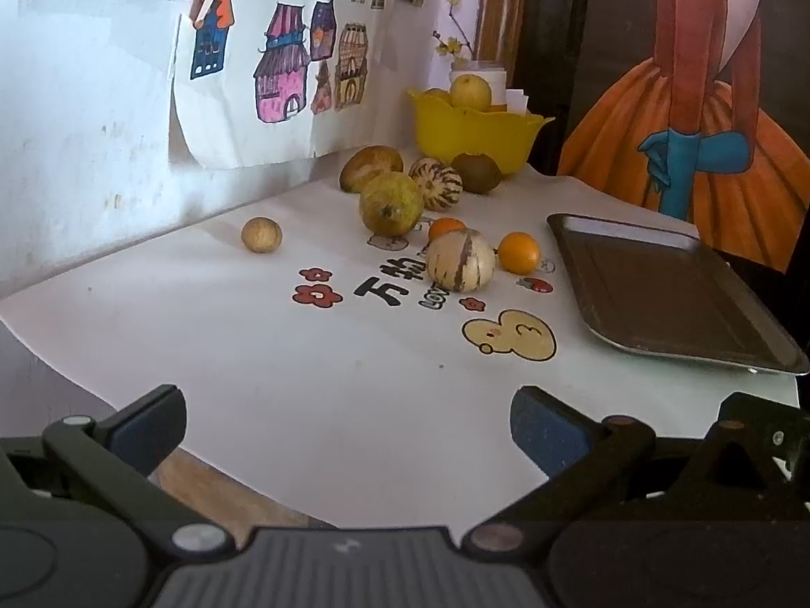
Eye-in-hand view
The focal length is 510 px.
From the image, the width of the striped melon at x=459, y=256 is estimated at 0.05 m.
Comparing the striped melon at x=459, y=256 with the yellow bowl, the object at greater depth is the yellow bowl.
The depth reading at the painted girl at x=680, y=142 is 0.84 m.
